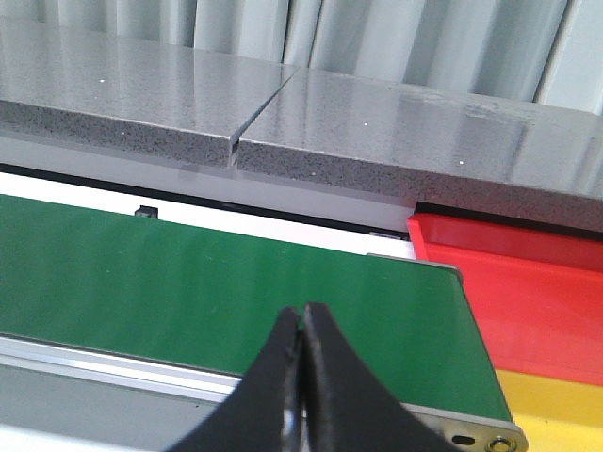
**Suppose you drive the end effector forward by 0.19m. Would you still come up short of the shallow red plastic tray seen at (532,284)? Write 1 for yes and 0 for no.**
1

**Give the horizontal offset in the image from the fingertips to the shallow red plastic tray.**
Right 0.246m

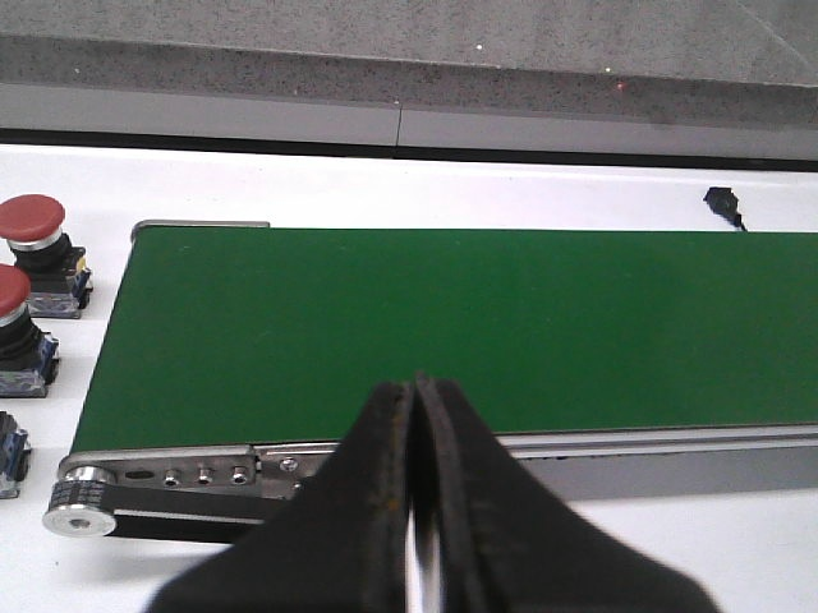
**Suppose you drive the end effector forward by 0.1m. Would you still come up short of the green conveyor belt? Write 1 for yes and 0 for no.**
1

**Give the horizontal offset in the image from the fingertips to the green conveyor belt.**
Left 0.078m

